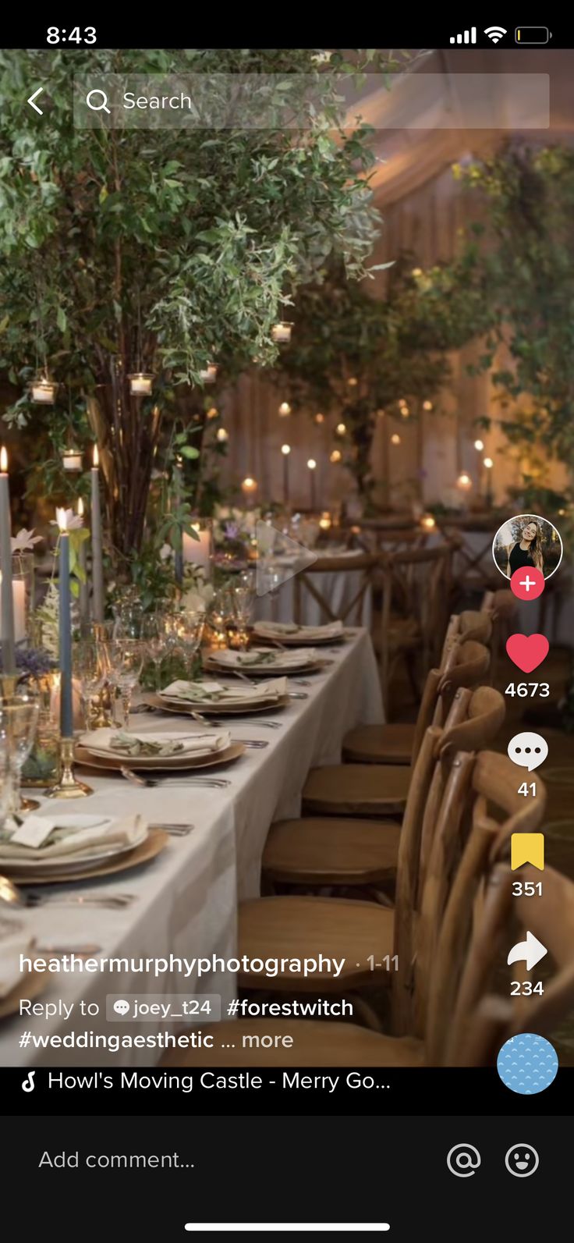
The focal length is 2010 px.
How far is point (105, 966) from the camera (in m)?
2.780
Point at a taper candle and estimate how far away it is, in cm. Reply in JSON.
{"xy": [66, 629], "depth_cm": 344.8}
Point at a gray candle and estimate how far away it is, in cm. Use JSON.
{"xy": [97, 543], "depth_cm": 424.5}
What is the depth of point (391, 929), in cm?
379.6
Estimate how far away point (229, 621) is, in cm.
532.8
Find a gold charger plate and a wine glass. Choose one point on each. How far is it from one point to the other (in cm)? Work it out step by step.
Gold charger plate: at (155, 767), depth ≈ 368.9 cm
Wine glass: at (125, 672), depth ≈ 393.5 cm
Gap in the image plane ≈ 18.5 cm
Depth gap = 393.5 − 368.9 = 24.6 cm
Distance = √(gap in the image plane² + depth gap²) = √(18.5² + 24.6²) = 30.8 cm
